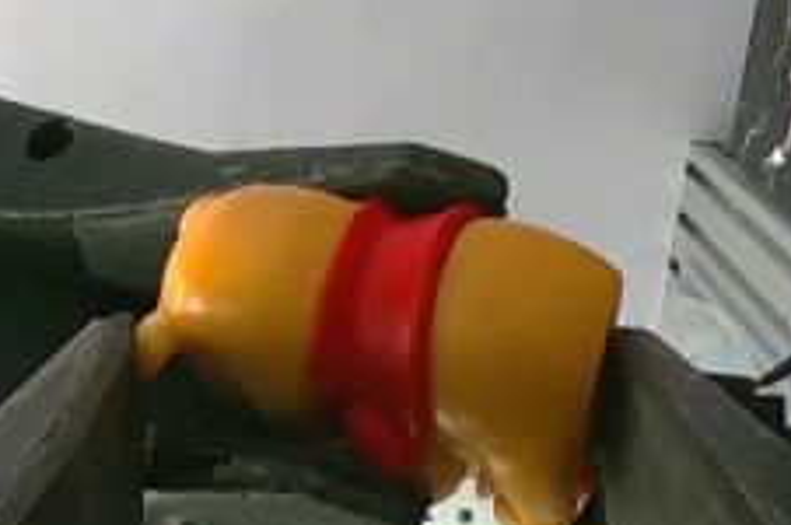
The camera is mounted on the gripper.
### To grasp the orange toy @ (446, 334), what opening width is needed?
23 millimeters.

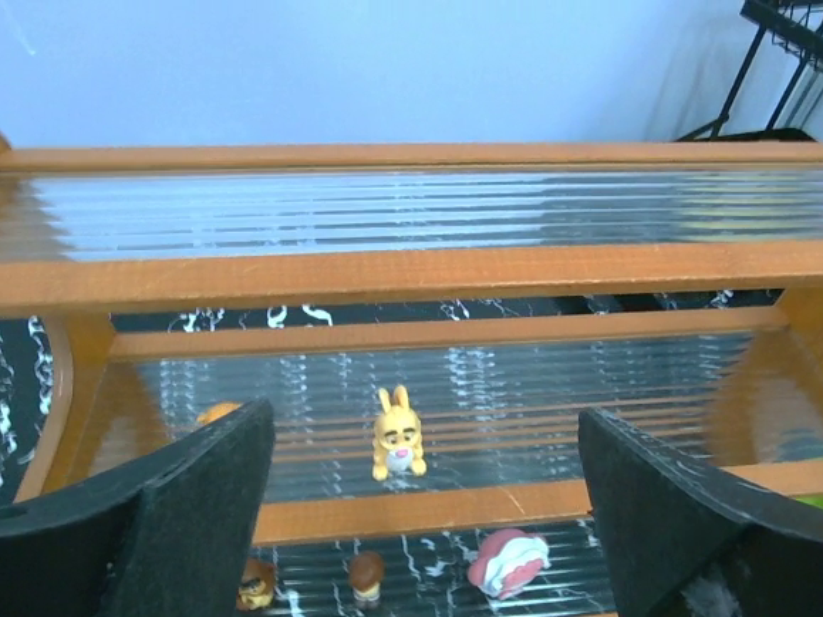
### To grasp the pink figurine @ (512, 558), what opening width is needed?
51 millimeters.

